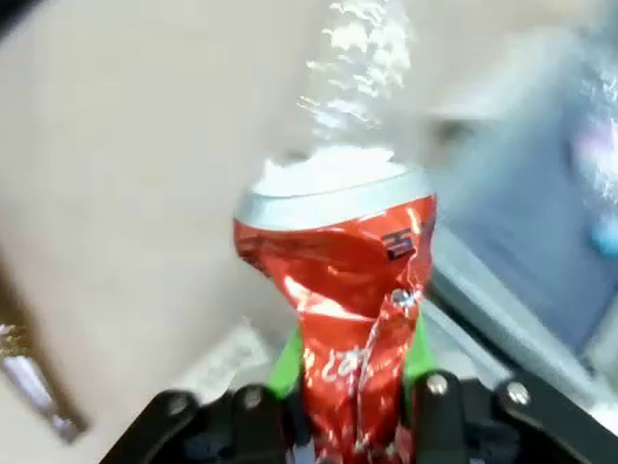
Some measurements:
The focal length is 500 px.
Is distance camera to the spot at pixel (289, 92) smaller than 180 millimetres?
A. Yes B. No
B
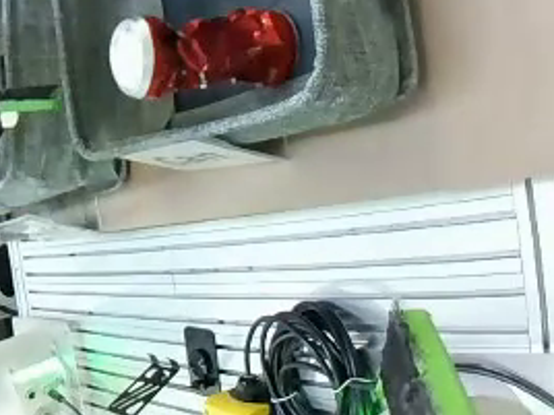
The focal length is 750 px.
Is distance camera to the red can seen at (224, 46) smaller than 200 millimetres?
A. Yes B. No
B
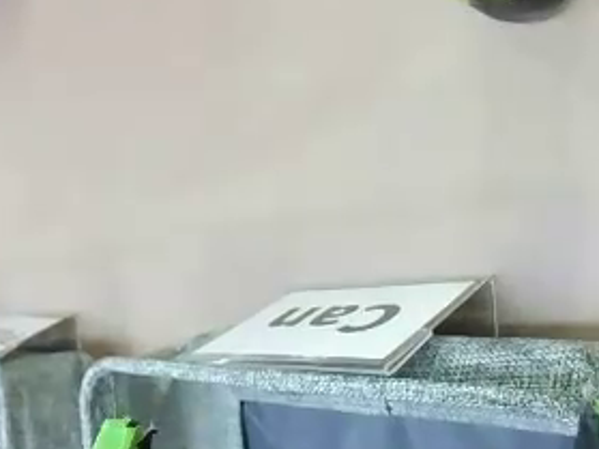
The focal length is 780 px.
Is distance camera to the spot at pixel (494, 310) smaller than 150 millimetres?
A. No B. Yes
A
